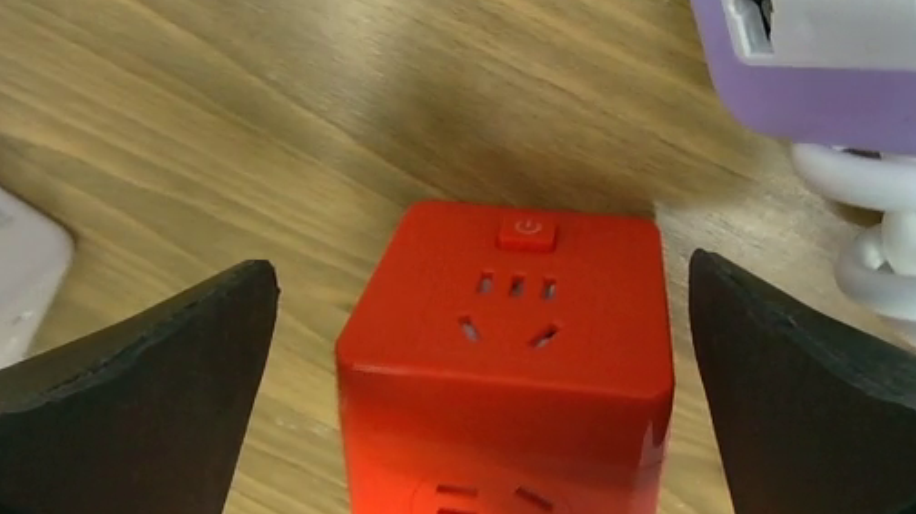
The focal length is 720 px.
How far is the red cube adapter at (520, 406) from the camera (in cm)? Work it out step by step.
Actual span: about 5.5 cm
Edges: (340, 391), (670, 419)
Span in the image = sqrt((670 - 340)^2 + (419 - 391)^2) = 331 px
Depth = focal length * actual span / span in the image = 720 * 5.5 / 331 = 12.0 cm
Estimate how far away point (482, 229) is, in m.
0.158
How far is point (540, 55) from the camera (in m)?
0.154
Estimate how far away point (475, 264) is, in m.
0.145
